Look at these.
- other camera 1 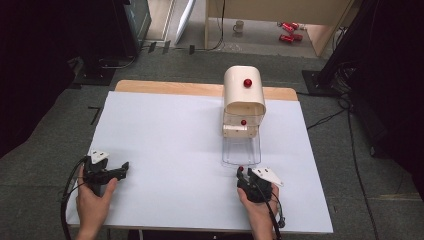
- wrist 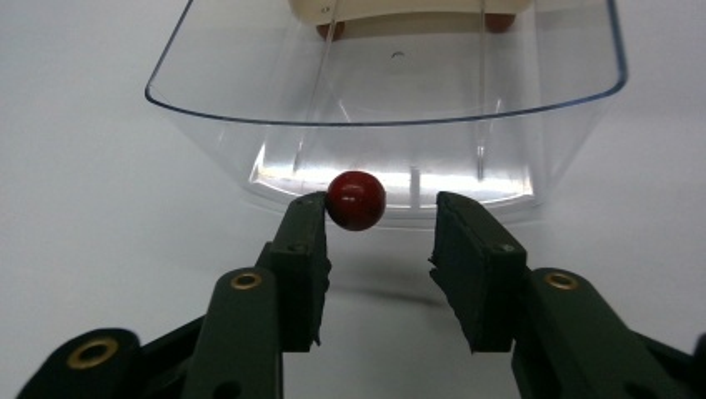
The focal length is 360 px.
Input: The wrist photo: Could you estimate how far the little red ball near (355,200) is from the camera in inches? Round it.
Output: 4
